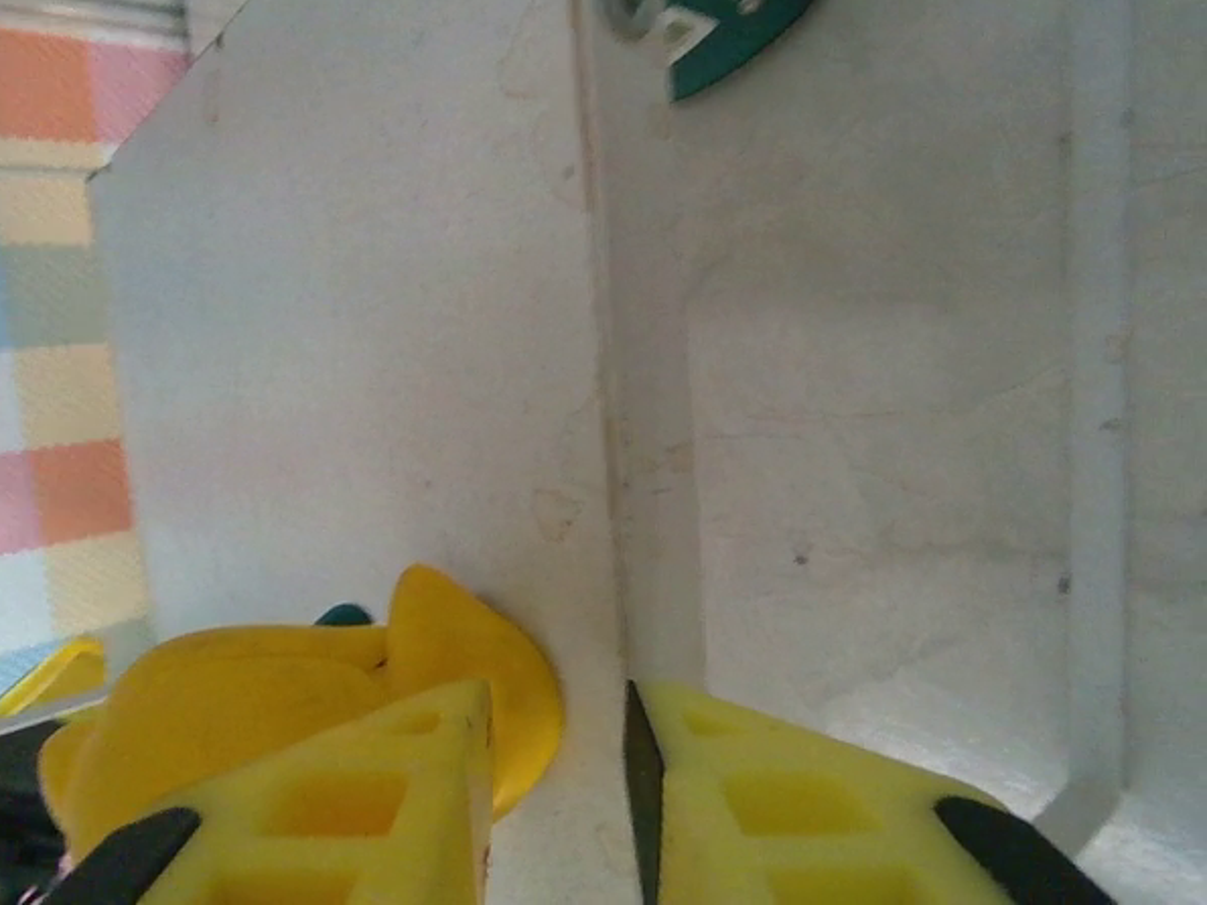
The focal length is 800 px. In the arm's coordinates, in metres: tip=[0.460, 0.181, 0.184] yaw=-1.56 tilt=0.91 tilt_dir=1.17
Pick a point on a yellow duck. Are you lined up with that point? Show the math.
Yellow duck: pixel (315, 703)
Where the gripper would land if lowered straight down: (612, 698)
Offset right in the image: about -0.029 m
Offset up in the image: about -0.003 m
Image right, in the arm's axes = (cos(yaw), sin(yaw)) = (cos(-1.56), sin(-1.56)) = (0.011, -1.000)
Image up, in the arm's axes = (-sin(yaw), cos(yaw)) = (1.000, 0.011)
Move = offset right * image right + offset up * image up = -0.029 * (0.011, -1.000) + (-0.003) * (1.000, 0.011) = (-0.003, 0.029) m
Target = tip + move = (0.460, 0.181) + (-0.003, 0.029) = (0.457, 0.210) m
Length of the move = sqrt((-0.003)^2 + 0.029^2) = 0.029 m
Lined up (within 0.02 m)? 0.029 >= 0.02, so no
